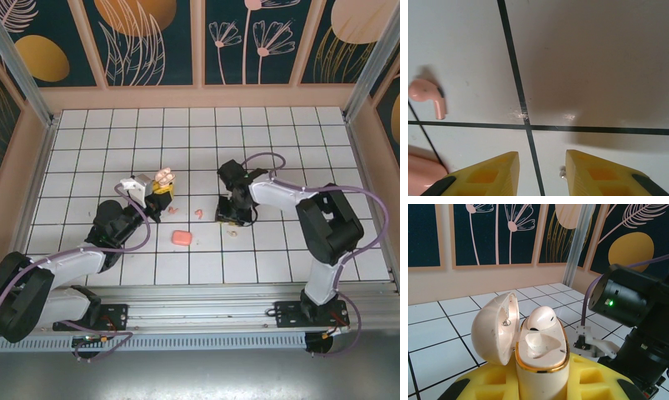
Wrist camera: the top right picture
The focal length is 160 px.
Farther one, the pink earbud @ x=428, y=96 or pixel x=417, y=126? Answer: pixel x=417, y=126
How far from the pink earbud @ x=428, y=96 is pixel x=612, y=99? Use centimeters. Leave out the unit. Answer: 11.4
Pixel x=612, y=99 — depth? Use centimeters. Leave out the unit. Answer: 8.2
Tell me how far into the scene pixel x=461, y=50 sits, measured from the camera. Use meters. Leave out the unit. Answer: 0.093
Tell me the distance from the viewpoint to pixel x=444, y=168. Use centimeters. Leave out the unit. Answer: 15.3
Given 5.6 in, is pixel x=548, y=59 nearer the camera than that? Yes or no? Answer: yes
